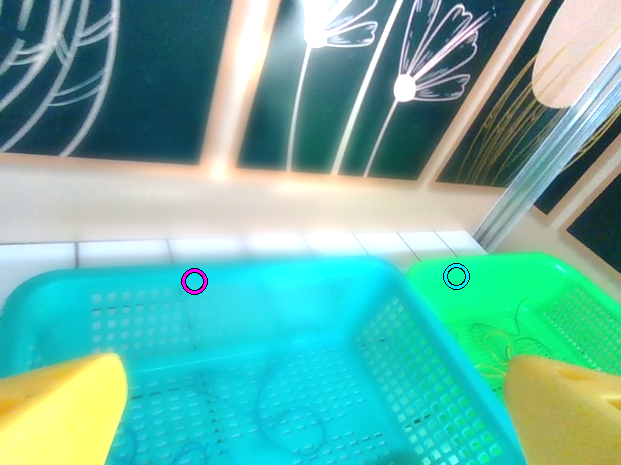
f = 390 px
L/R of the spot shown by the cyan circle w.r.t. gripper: right
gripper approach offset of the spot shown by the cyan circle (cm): 35.5
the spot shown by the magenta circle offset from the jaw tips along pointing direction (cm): 20.4
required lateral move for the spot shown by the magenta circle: left
